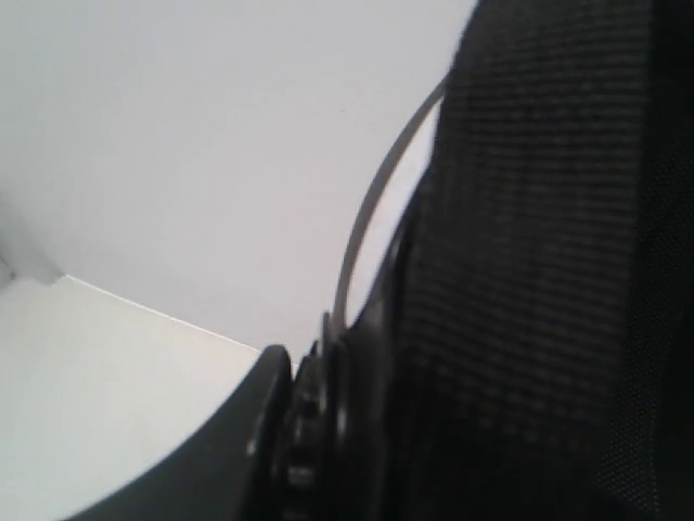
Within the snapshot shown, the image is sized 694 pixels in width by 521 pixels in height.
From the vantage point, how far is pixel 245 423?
83 millimetres

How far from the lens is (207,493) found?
0.210 ft

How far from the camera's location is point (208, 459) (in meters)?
0.073

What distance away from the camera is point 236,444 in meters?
0.077

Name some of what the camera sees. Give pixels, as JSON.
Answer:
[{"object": "black helmet", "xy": [542, 272]}]

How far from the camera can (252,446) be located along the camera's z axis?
76 millimetres

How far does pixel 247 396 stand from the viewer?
9.1cm

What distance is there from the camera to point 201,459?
0.073m

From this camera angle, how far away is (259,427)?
0.081m
